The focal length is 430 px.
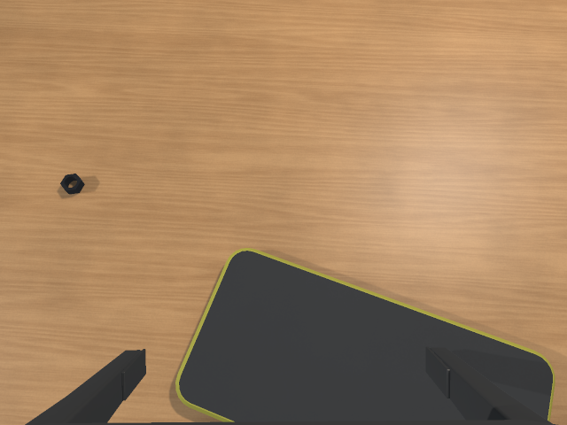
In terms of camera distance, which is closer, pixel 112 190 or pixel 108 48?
pixel 112 190

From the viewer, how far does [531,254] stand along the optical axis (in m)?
0.22

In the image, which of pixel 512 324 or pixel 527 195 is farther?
pixel 527 195

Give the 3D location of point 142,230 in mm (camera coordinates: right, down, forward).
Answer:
(-75, 10, 228)

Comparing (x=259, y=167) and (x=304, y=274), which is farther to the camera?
(x=259, y=167)

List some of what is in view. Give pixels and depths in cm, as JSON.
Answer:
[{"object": "nut", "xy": [69, 180], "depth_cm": 23.7}, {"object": "phone", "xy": [334, 351], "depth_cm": 19.8}]

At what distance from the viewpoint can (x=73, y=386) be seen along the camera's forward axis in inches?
7.91

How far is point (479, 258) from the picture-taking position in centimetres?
22.3

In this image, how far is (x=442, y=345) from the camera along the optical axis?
199mm

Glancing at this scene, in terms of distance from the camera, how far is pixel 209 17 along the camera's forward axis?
281mm

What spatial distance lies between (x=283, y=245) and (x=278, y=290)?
27 millimetres

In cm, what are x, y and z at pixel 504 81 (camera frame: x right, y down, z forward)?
(13.4, -7.9, 26.3)

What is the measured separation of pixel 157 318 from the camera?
212 millimetres

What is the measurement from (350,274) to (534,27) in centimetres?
20.6

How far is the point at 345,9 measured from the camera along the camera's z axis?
0.931 ft

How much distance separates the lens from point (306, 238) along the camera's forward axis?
0.744 ft

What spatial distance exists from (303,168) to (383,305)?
8.6 centimetres

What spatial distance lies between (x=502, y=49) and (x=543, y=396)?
0.662 feet
